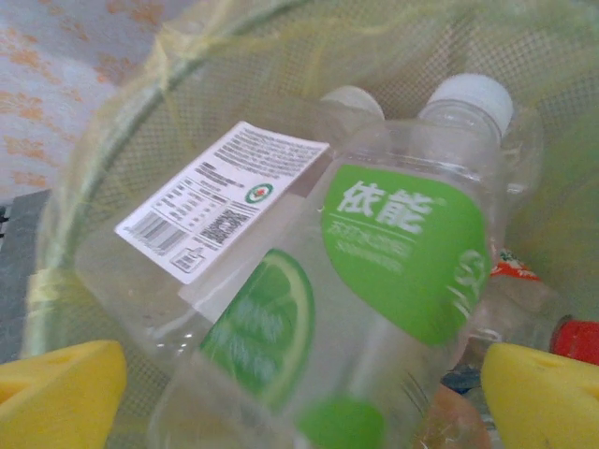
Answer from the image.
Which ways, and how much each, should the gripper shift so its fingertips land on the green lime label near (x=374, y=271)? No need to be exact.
18 millimetres right; 19 millimetres up; 12 millimetres forward.
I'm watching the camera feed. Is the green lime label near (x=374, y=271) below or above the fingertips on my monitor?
Above.
